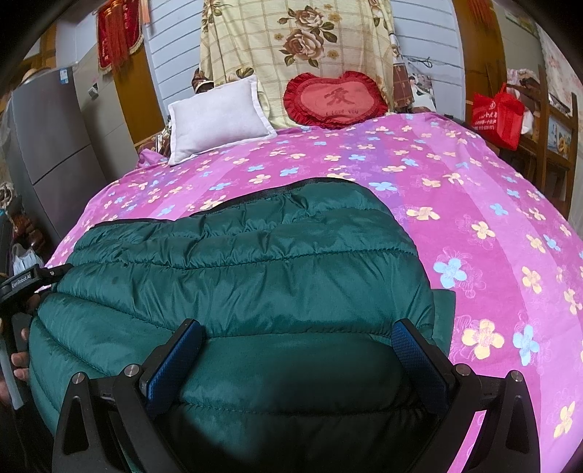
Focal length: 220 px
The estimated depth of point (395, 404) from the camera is 2.8 inches.
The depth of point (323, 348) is 3.8 inches.
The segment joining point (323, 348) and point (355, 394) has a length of 1.1 inches.
